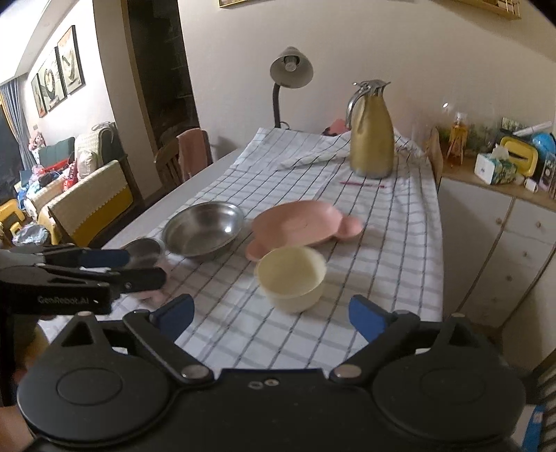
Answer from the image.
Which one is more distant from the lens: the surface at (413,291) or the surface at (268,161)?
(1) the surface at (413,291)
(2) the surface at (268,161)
2
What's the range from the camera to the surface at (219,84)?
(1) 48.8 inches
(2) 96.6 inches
1
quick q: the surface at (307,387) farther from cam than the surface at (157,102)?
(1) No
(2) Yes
1
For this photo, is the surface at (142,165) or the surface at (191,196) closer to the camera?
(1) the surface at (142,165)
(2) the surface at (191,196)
2
